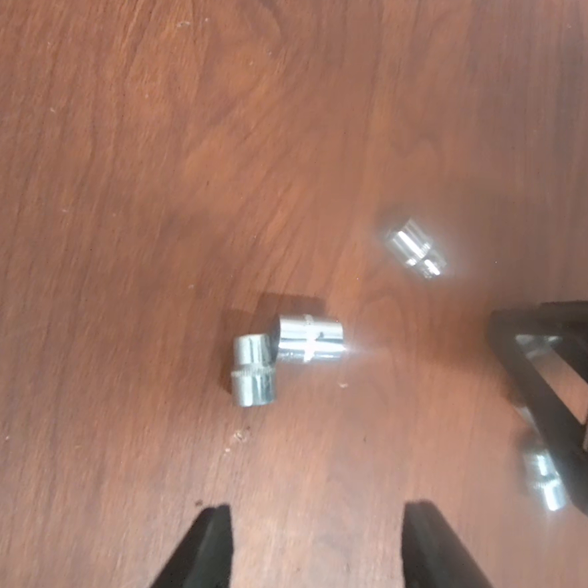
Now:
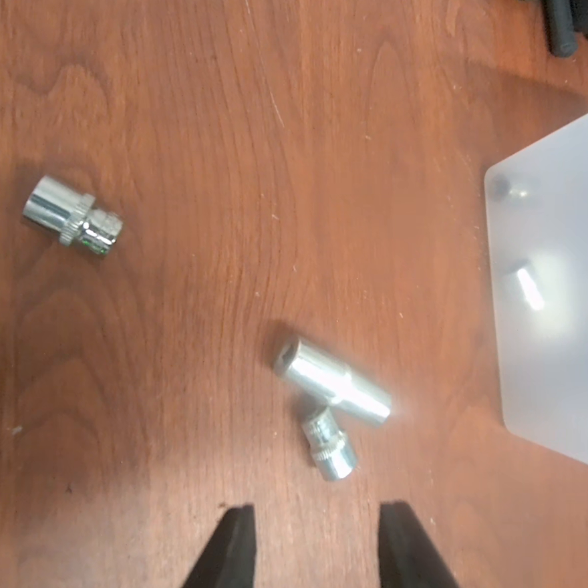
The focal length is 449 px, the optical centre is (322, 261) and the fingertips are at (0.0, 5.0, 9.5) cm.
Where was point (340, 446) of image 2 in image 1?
[553, 483]
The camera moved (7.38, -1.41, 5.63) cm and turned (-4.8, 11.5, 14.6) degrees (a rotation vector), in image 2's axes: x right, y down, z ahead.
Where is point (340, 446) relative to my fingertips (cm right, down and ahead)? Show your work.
Match in image 1: (553, 483)
Lens distortion: small
Without the rotation = (553, 483) rotated by (4.8, -11.5, -14.6) degrees = (481, 375)
Shift in x = 481 - 340 = 141 px
Pixels from centre = 481 - 322 = 159 px
Depth = (focal length × move right - pixels from centre × move ahead) / shift = (449 × 7.38 - 159 × 5.63) / 141 = (3313.62 - 895.17) / 141 = 2418.45 / 141 = 17.2 cm
Right of the camera ≈ 0.7 cm
Down from the camera ≈ 6.6 cm
Offset = (right, down, depth) - fingertips = (0.7, 6.6, 17.2) - (0.0, 5.0, 9.5) = (0.7, 1.6, 7.7) cm
Between the fingers? no
